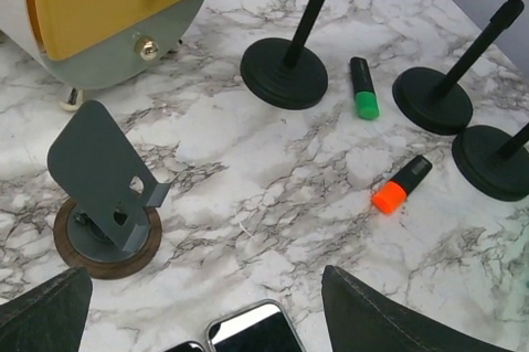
Prompt: If I crop the image to keep only what lies right of the gripper, will the brown disc still be in the crop?
Response: No.

Prompt: If the photo were rotated a quarter turn clockwise, would the brown disc end up nearer the top or bottom?
Response: Top.

